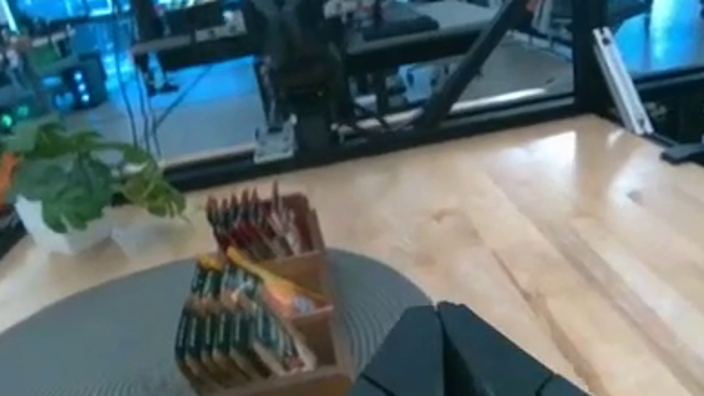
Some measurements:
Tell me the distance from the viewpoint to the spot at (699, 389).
About 0.29 meters.
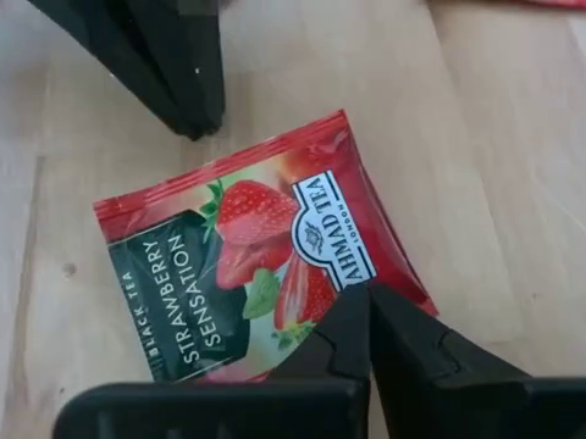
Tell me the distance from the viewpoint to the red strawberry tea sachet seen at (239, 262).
About 0.11 meters.
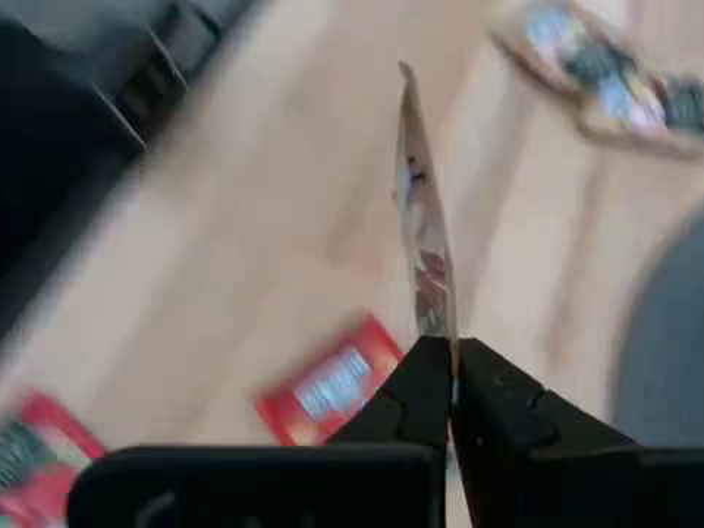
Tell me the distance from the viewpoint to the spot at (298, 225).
About 0.25 meters.
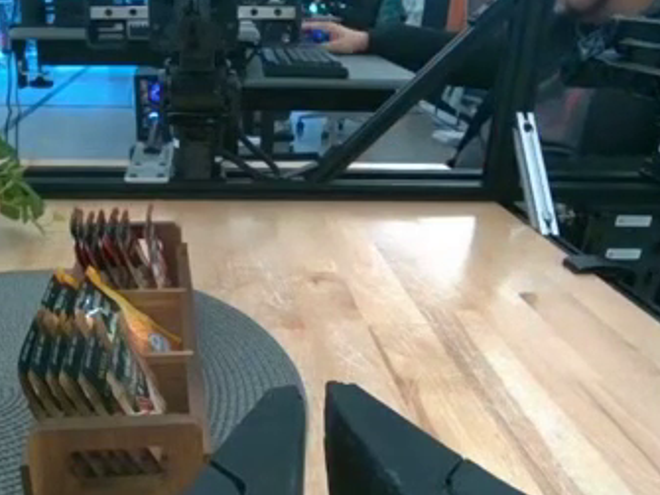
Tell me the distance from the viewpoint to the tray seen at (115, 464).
About 0.24 meters.
